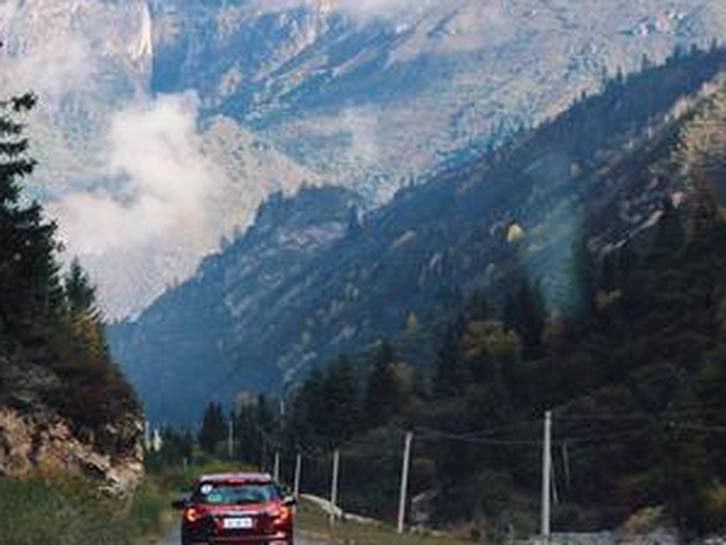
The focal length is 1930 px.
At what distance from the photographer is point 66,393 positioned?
7096 centimetres

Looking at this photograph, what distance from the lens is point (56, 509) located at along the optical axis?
4845cm

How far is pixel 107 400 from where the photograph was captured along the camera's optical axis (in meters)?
77.3

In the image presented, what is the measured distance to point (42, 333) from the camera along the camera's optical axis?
52104 millimetres

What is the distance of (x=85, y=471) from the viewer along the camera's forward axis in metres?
74.2

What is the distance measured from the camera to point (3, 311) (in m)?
50.3

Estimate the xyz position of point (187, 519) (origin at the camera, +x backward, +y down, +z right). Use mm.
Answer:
(-35020, 4497, -3188)

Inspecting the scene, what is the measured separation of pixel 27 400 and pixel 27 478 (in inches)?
264

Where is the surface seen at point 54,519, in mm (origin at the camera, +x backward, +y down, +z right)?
(-45014, 5810, -7248)

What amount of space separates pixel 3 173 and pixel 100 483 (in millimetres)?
28195

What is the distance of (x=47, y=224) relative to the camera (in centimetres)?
5088

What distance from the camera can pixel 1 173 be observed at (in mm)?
50498

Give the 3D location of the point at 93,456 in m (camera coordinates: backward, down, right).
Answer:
(-76.31, 7.32, -10.72)

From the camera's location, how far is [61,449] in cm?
7059
